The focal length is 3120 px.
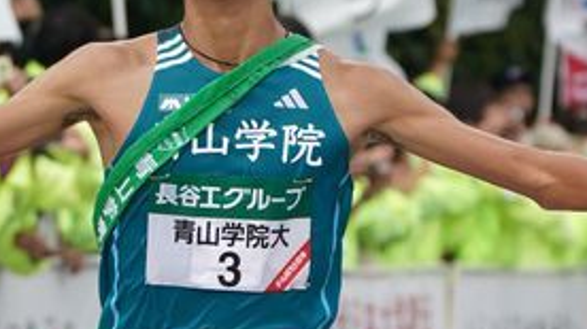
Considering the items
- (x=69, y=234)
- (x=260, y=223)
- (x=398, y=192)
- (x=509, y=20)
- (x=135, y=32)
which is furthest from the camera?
(x=509, y=20)

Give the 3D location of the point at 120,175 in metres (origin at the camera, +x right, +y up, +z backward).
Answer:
(-0.33, -0.02, -5.97)

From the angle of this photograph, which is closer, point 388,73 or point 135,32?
point 388,73

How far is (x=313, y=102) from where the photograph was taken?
6.04 m

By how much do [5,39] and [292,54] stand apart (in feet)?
26.9

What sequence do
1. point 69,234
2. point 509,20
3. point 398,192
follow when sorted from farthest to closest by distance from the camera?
point 509,20, point 398,192, point 69,234

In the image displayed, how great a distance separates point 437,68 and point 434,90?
1.94 meters

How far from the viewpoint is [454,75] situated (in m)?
27.5

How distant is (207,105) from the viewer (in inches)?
234

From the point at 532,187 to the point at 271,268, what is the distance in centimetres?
55

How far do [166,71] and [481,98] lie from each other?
10512 mm

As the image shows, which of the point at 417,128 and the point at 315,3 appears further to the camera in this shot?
the point at 315,3

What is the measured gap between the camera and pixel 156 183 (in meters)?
5.96

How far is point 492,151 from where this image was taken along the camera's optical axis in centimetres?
613

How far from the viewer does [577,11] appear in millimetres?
21022

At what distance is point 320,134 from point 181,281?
0.39 meters

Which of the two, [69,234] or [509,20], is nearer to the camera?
[69,234]

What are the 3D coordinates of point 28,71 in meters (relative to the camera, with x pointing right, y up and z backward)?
(-1.13, 0.40, -13.31)

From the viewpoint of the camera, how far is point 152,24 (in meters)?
23.6

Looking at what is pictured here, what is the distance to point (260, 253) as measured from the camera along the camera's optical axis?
5.95 meters

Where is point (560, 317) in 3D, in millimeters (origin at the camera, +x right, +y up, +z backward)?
(1417, -813, -16598)

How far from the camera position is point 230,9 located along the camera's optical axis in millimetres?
6023

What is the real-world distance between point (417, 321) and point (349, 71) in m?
9.20
